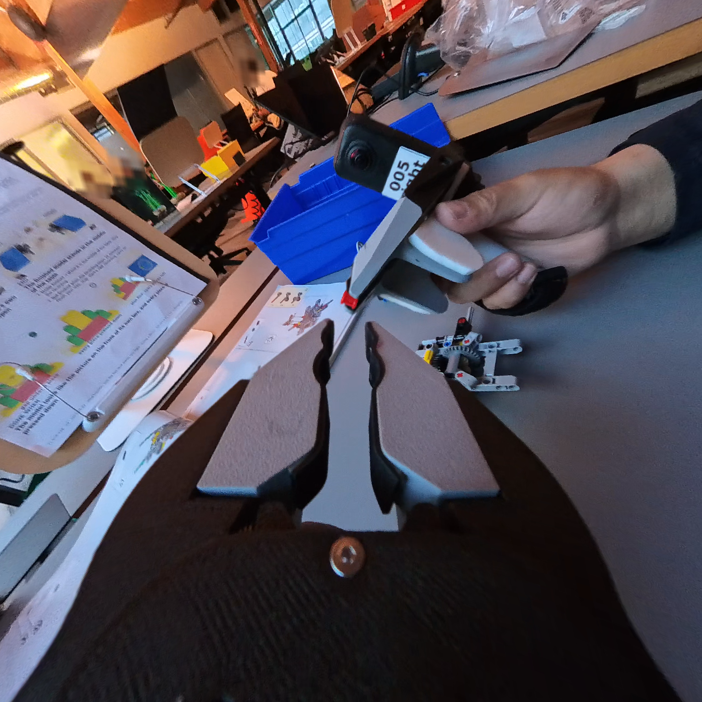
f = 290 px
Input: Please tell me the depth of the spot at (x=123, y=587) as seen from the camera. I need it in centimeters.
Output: 4.9
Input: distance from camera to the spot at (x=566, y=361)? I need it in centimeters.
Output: 21.4
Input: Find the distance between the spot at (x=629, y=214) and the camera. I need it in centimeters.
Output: 19.9
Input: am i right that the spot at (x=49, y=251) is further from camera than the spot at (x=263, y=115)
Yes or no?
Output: no
